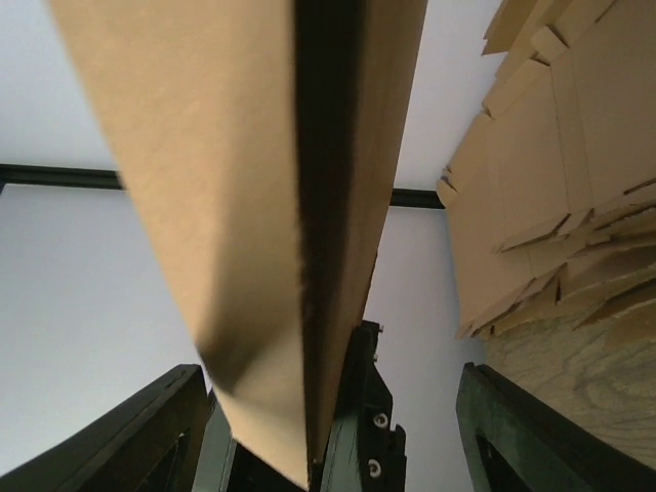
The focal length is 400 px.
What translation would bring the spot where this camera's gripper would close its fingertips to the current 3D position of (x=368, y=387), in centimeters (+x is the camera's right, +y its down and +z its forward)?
(1.6, 2.4, 7.0)

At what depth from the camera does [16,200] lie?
787mm

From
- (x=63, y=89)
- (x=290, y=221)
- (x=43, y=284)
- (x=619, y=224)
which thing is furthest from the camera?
(x=43, y=284)

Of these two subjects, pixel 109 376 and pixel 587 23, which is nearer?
pixel 587 23

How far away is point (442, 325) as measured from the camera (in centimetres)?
77.4

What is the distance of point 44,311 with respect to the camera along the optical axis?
0.700 m

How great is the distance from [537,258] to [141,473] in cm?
55.2

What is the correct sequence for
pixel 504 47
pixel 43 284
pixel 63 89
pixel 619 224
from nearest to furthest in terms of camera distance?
pixel 619 224 < pixel 504 47 < pixel 63 89 < pixel 43 284

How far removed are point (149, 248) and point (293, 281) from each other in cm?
79.5

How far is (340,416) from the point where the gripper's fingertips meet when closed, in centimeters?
4.7

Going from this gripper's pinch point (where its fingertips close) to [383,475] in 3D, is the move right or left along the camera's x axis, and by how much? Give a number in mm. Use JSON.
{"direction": "right", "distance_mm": 25}

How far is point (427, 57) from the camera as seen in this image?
0.586 m

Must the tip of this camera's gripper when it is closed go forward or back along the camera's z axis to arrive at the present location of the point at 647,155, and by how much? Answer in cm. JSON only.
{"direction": "forward", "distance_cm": 26.5}

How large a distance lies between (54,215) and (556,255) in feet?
2.856

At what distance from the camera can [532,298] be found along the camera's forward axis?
503 mm

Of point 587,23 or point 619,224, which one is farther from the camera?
point 587,23

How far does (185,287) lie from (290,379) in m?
0.027

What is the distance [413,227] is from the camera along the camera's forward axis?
87.4 cm

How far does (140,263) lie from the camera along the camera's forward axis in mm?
757

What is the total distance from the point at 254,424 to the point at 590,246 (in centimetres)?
44.3

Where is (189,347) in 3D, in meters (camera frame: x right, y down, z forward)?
(-0.241, 0.179, 0.700)

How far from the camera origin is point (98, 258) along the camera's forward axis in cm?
75.2

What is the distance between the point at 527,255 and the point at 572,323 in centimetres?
10.9

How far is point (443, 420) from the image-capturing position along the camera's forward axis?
0.691 m

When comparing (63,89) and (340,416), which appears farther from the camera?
(63,89)

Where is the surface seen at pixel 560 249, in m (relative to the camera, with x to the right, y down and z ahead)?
(0.280, 0.004, 0.475)

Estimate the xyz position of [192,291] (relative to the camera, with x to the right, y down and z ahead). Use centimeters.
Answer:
(-2.4, 0.8, 7.0)
